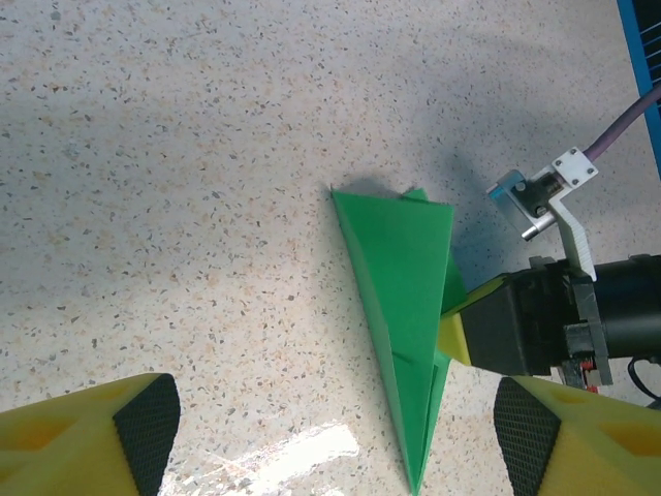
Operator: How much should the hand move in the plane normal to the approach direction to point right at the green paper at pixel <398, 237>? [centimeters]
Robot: Shift 3.6 cm to the right and 3.1 cm down.
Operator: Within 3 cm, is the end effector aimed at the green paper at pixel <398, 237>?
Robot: no
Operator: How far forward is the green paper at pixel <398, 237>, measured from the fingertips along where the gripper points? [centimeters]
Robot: 15.0 cm ahead.
